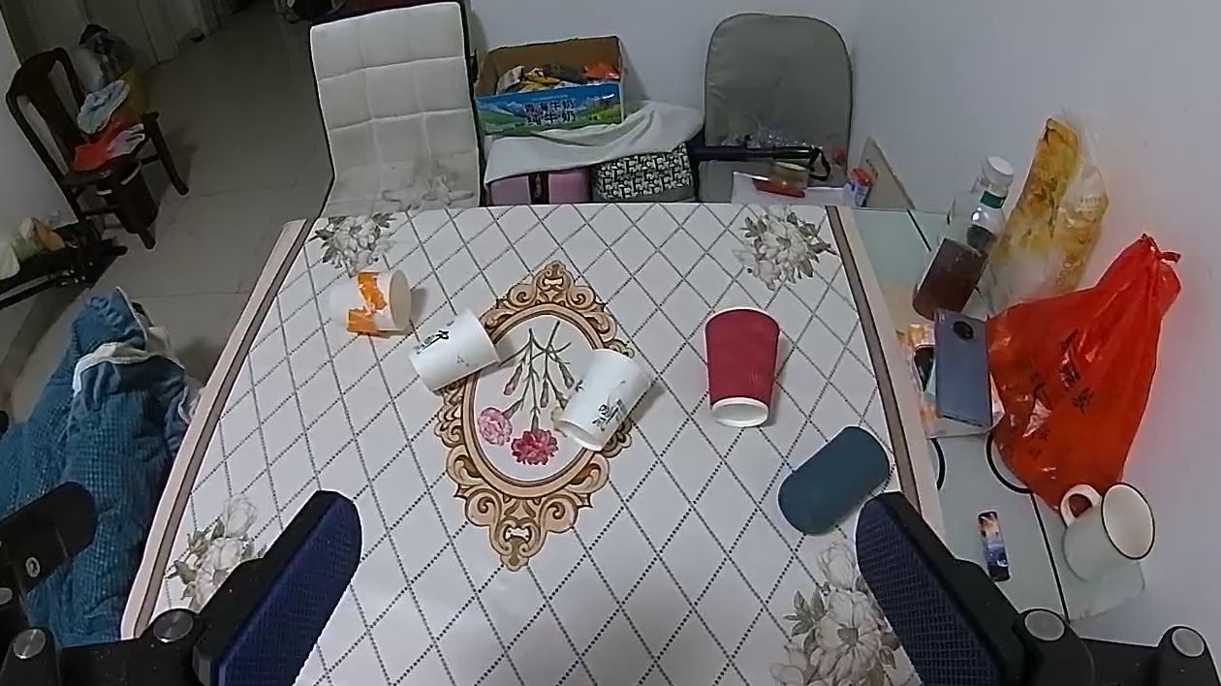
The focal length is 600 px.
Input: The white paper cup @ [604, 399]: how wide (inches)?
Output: 2.4
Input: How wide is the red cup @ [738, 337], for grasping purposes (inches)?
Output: 3.0
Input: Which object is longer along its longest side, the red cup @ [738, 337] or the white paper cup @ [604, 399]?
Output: red cup
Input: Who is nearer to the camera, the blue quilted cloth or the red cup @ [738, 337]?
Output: red cup
